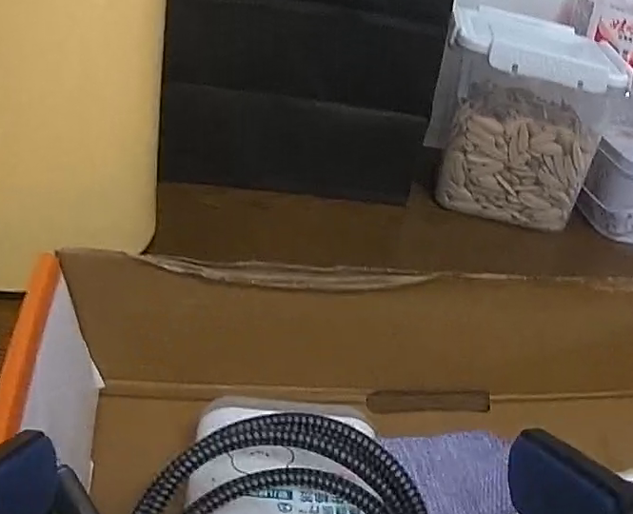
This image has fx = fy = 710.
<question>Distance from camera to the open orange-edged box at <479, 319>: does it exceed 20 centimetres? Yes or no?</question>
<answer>yes</answer>
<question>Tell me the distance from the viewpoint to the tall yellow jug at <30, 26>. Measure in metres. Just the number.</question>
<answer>0.272</answer>
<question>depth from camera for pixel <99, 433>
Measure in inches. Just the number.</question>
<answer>10.5</answer>
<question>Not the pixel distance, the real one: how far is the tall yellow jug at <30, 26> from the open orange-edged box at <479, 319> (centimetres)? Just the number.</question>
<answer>22.7</answer>
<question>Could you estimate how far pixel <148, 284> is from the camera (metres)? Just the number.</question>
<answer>0.262</answer>
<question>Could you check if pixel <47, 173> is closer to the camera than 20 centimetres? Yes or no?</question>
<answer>no</answer>
